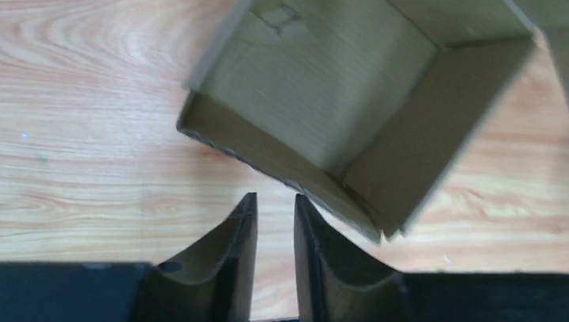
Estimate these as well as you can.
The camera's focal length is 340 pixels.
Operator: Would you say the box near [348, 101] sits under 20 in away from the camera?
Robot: Yes
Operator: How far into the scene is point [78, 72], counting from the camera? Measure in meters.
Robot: Around 0.161 m.
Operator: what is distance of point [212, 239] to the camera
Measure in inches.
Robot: Somewhere near 3.7 in.
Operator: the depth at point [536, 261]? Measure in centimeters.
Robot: Somewhere near 26.4 cm.
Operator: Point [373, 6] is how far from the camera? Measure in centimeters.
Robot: I'd estimate 18.3 cm.
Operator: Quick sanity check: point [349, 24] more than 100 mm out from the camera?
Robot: Yes
